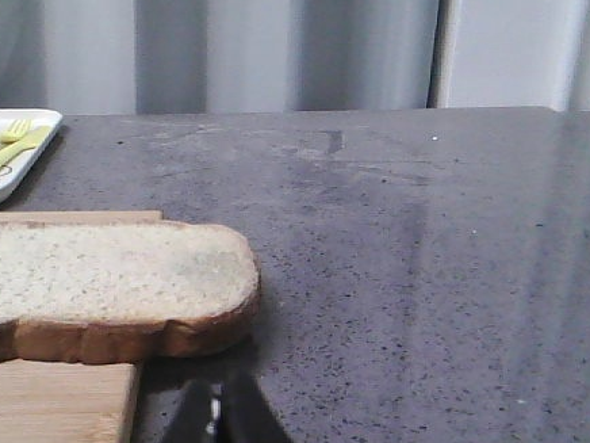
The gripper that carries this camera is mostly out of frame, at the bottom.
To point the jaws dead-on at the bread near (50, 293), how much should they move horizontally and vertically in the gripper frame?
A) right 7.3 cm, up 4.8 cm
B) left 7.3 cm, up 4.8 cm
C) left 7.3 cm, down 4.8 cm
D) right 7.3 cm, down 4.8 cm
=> C
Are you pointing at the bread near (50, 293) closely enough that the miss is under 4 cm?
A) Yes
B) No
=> B
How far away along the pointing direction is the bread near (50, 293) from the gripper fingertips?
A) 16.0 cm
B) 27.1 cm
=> A
